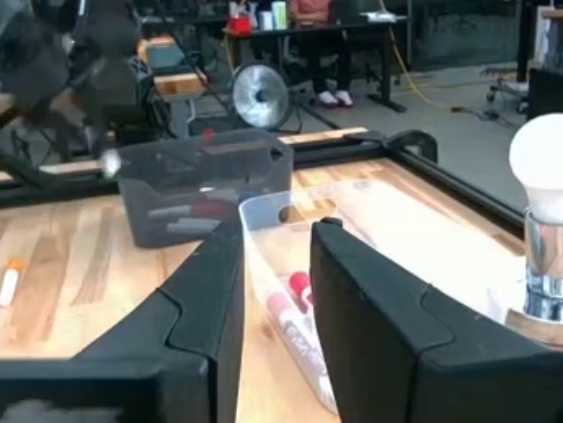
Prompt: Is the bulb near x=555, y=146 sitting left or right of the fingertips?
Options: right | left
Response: right

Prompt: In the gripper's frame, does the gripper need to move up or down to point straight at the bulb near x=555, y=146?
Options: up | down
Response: down

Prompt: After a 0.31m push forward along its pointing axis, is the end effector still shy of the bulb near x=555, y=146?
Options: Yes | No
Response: No

